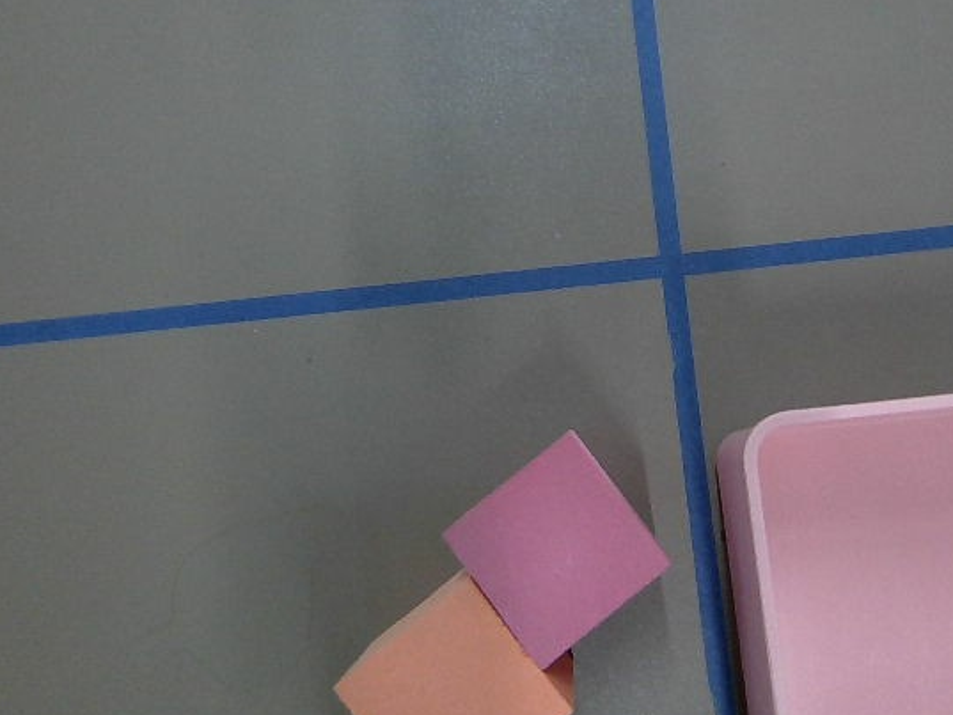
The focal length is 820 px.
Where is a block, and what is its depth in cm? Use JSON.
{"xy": [558, 550], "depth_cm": 29.7}
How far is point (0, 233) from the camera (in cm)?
37.4
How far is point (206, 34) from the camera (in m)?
0.39
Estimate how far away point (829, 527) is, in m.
0.36
